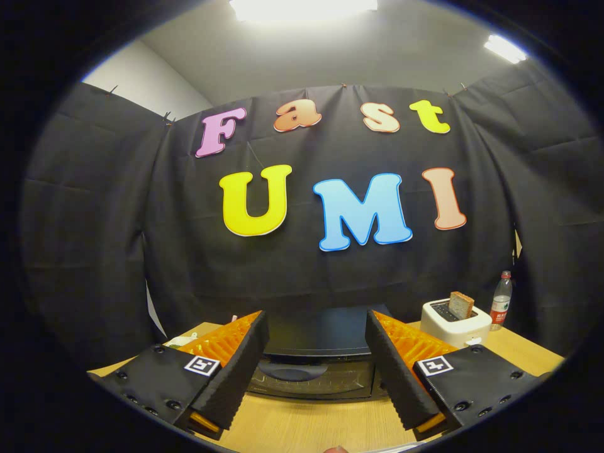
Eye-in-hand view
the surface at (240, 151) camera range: 902 millimeters
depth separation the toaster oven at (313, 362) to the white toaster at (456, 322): 39 millimeters
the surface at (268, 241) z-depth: 788 millimeters
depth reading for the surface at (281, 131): 896 millimeters
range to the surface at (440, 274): 666 millimeters
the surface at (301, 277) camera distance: 747 millimeters
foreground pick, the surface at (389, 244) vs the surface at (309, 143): the surface at (389, 244)
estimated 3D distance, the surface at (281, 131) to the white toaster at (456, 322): 1053 millimeters
